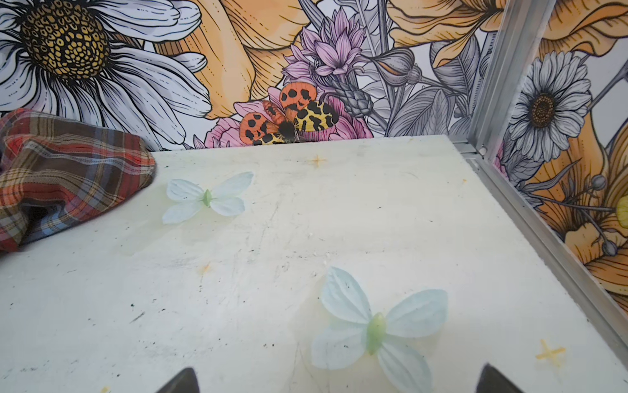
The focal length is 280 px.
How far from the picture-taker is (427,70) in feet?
1.331

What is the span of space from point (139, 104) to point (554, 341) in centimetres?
53.5

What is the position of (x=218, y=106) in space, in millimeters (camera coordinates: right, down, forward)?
(-137, -120, 433)

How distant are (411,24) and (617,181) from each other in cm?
28.3

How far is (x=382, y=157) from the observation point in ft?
1.267

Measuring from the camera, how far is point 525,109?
0.373 metres

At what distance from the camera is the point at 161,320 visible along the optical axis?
0.737 feet

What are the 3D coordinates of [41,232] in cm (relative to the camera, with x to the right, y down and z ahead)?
(-26.8, 3.4, 30.0)

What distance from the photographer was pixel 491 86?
39.9cm

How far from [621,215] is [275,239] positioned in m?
0.338

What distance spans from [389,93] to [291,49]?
15.1 centimetres

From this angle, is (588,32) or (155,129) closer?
(588,32)

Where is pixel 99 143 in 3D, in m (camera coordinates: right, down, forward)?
(-0.277, -0.062, 0.398)

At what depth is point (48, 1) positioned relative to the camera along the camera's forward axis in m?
0.367

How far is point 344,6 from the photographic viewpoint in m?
0.364

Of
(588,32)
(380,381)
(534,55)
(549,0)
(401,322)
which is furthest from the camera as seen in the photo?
(534,55)

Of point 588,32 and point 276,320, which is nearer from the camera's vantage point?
point 276,320

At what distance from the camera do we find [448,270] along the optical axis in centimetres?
23.8

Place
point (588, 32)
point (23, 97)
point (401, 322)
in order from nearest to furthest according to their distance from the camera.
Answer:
point (401, 322), point (588, 32), point (23, 97)

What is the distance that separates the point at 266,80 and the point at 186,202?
0.192m

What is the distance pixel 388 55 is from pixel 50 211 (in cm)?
42.3

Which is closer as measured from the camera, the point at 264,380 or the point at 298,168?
the point at 264,380

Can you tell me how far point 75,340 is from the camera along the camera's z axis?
0.716ft
